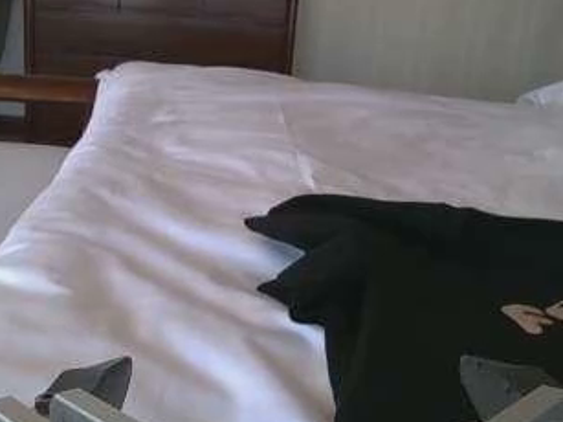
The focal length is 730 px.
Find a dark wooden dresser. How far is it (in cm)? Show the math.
Location: (101, 11)
Opposite edges: (26, 13), (294, 21)
Span in pixels = √((294 − 26)² + (21 − 13)²) = 268 px
True span ≈ 112.2 cm
Distance from the camera = focal length × true span ÷ span in pixels = 730 × 112.2 ÷ 268 = 305.6 cm
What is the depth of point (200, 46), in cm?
309.3
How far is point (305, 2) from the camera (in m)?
3.543
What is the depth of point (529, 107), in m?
1.619
